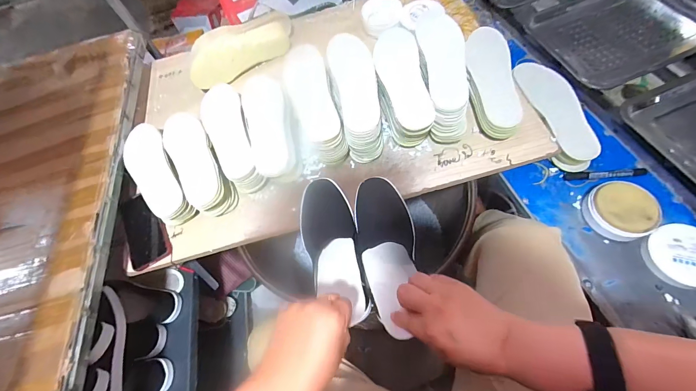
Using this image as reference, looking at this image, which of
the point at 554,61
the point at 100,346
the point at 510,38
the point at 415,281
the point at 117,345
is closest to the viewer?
the point at 415,281

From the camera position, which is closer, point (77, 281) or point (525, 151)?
point (77, 281)

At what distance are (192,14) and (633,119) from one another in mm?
2205

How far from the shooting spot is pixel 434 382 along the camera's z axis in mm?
852

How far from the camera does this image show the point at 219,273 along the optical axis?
1030 millimetres

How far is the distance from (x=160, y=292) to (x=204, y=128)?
0.427 meters

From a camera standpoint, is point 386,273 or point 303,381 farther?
point 386,273

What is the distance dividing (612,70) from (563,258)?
1.592 feet

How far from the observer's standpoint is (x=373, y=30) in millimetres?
752

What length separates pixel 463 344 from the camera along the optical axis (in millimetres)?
293

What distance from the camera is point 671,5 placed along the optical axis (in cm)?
75.0

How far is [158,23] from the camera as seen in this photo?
218.1 centimetres

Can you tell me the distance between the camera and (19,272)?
21.62 inches

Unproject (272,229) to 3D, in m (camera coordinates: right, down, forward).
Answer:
(-0.150, 0.068, 0.612)

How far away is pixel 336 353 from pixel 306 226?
29.0cm

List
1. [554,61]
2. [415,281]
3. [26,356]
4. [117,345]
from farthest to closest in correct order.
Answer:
[554,61] > [117,345] > [26,356] > [415,281]

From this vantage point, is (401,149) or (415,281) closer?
(415,281)

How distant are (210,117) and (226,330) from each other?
0.735 metres

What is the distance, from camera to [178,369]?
0.706m

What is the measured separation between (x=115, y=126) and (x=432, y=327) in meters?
0.743

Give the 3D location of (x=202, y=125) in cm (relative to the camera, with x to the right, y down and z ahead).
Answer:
(-30.3, -14.5, 63.7)

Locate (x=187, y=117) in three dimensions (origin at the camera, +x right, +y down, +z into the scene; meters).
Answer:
(-0.342, -0.167, 0.655)

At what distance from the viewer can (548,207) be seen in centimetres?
59.9
